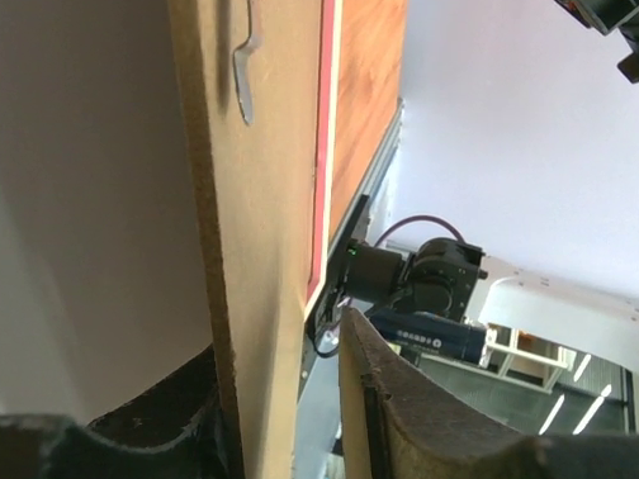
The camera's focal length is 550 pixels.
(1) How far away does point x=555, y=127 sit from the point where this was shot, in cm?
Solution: 76.2 centimeters from the camera.
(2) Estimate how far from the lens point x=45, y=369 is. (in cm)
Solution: 18.5 centimeters or so.
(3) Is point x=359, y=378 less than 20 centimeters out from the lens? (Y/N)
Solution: Y
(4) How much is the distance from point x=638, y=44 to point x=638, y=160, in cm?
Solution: I'd say 36.6 centimeters.
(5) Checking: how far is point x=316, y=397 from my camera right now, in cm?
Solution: Approximately 66.5 centimeters.
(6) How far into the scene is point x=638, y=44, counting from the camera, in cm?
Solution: Roughly 43.9 centimeters.
